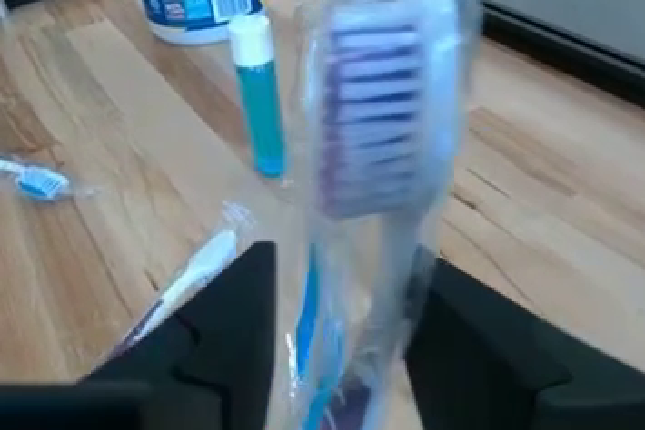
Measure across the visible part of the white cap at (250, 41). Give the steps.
Real size: about 2.6 cm
Endpoints: (247, 16), (253, 66)
Size in the image = sqrt((253 - 247)^2 + (66 - 16)^2) = 50 px
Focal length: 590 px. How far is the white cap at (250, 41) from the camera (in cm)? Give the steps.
Distance = focal length * real size / size in the image = 590 * 2.6 / 50 = 30.7 cm
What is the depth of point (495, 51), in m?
0.443
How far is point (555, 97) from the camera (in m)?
0.388
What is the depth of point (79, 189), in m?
0.360
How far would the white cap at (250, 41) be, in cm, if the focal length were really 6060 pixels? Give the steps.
Distance = focal length * real size / size in the image = 6060 * 2.6 / 50 = 315.1 cm
